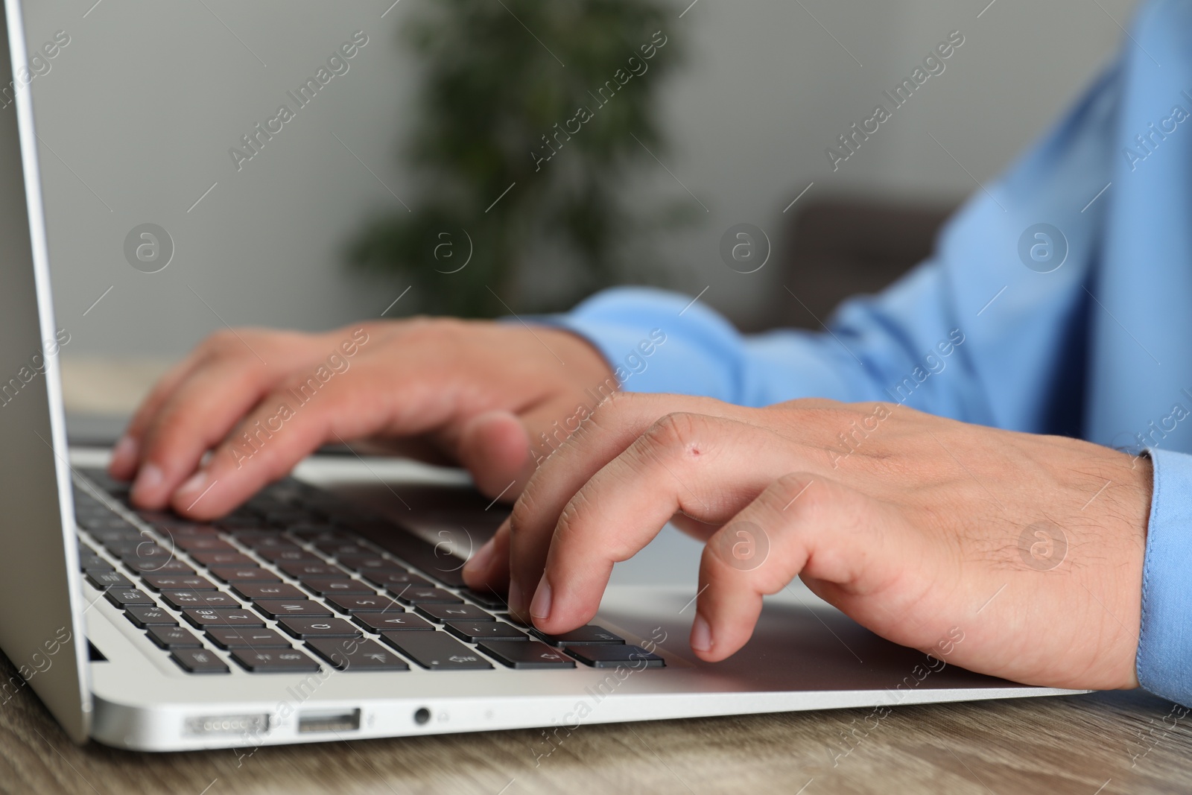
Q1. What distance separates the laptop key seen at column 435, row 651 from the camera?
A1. 35.5 cm

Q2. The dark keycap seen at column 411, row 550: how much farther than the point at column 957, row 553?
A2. 9.1 cm

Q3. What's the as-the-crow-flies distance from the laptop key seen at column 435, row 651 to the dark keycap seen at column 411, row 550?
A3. 11.4 cm

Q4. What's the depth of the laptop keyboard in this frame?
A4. 40.0 cm

